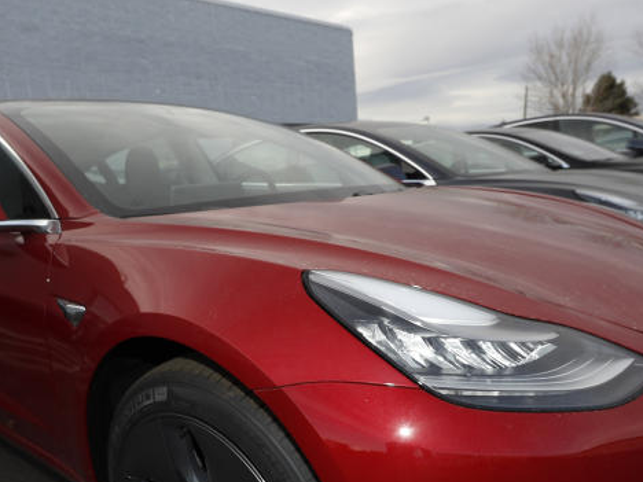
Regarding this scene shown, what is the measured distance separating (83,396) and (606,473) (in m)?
1.26

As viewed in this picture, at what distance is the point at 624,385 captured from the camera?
43.0 inches

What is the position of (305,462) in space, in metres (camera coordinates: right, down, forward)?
(-0.03, 0.42, 1.12)

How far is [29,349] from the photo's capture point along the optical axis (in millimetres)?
1777

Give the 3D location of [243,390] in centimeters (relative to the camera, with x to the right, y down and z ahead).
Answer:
(-16, 31, 123)

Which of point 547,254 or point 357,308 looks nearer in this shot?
point 357,308

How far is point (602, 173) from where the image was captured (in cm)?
491

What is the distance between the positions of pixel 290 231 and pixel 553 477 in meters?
0.81

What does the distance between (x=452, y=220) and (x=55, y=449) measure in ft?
4.47

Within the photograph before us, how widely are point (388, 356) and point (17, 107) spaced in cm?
188

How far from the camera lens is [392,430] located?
103 cm

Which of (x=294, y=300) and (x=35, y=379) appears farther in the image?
(x=35, y=379)

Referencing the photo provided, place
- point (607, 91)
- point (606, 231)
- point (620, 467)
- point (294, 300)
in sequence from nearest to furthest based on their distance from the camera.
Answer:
point (620, 467) < point (294, 300) < point (606, 231) < point (607, 91)

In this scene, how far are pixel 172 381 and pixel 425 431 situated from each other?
60 cm

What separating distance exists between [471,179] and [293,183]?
2.59 m

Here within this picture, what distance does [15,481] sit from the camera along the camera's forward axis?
2.34 meters

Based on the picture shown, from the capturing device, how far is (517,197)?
2.40 m

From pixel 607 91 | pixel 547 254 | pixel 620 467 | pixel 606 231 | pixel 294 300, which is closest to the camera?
pixel 620 467

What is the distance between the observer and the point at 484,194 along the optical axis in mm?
2358

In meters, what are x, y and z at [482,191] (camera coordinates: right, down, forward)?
(0.62, -0.18, 2.44)

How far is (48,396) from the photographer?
173cm

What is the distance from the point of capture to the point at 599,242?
175 cm
